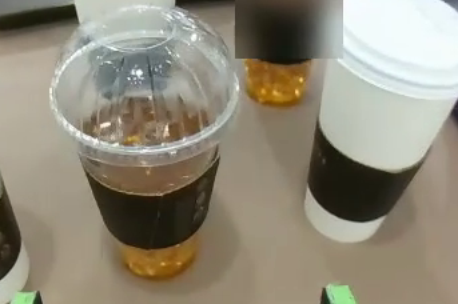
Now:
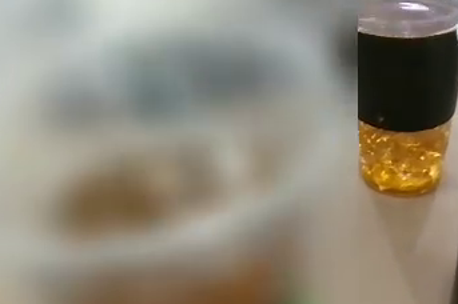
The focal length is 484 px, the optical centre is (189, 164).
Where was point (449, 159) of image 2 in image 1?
[308, 83]
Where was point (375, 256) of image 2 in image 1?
[257, 146]
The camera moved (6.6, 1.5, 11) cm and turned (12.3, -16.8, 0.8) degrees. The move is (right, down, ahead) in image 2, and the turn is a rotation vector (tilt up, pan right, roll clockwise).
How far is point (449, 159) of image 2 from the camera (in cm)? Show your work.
In image 1: (308, 83)
Lens distortion: too large to triangulate
Estimated depth ≈ 30.2 cm
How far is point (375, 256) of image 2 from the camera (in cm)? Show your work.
In image 1: (257, 146)
Lens distortion: too large to triangulate
Estimated depth ≈ 25.4 cm
